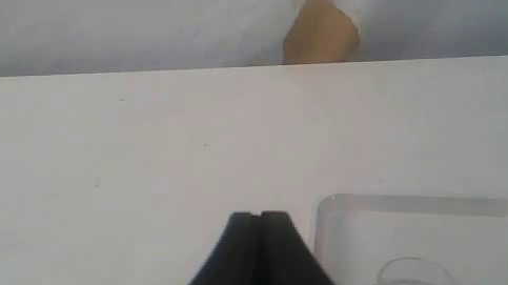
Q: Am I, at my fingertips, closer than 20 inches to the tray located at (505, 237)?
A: Yes
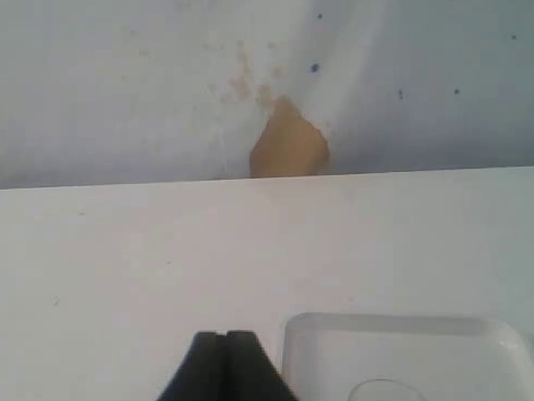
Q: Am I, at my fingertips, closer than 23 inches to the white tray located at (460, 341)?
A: Yes
